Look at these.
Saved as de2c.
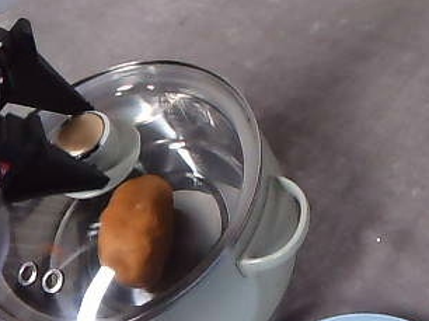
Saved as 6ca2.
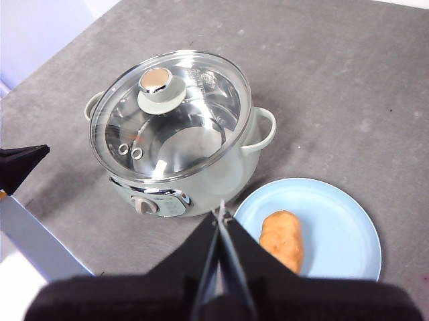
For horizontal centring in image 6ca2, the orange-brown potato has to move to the left.
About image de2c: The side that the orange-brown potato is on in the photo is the left.
